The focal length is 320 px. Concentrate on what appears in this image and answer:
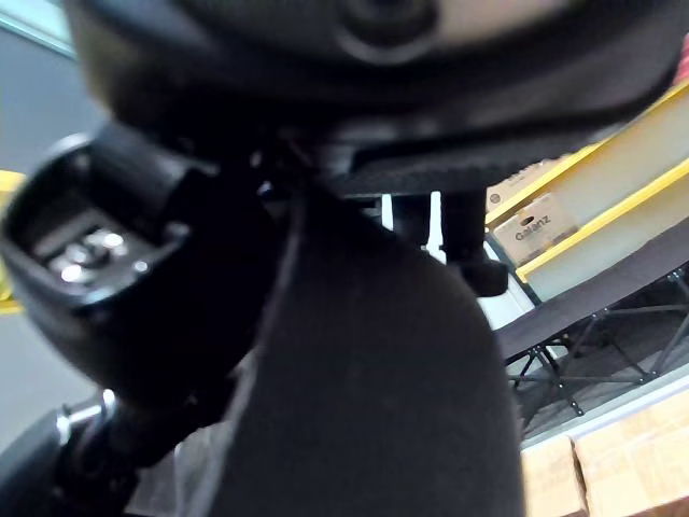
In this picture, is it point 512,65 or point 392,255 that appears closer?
point 512,65

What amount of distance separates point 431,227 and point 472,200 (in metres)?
0.031

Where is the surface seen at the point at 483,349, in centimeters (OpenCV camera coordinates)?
(2.6, 1.6, 6.5)

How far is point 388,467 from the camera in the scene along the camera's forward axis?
0.047m

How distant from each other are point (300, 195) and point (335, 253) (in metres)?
0.014

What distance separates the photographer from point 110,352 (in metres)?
0.056

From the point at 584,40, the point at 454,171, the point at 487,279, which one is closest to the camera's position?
the point at 584,40

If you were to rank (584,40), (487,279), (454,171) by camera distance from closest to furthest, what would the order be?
1. (584,40)
2. (454,171)
3. (487,279)

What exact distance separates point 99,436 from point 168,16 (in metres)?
0.143

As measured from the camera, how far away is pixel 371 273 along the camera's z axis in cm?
6.3

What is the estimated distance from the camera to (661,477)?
31.8 cm

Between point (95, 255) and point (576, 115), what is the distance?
78 mm

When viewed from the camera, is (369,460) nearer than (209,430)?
Yes

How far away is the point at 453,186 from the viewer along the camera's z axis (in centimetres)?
7.1

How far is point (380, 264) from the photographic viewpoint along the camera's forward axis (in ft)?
0.211

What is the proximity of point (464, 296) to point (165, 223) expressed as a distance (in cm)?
5.8

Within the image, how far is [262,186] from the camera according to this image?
0.064 metres

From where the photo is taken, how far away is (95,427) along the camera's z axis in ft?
0.400

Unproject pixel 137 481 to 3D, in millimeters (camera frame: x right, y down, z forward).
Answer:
(-87, 87, 132)

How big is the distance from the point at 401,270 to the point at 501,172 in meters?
0.028

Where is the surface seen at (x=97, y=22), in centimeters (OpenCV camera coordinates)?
(-3.7, -3.5, 4.5)

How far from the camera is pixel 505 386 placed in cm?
6.5
